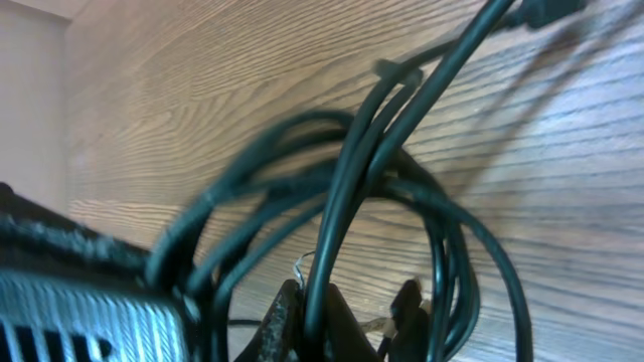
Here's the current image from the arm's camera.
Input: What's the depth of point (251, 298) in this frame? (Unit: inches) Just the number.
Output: 12.9
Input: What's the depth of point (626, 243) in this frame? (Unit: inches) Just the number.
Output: 6.0
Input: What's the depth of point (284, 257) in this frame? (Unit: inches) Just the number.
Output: 11.7
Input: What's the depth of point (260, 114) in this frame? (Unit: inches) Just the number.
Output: 12.3
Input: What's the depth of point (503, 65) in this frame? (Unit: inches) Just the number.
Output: 7.2
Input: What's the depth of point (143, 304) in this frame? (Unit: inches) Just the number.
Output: 2.5
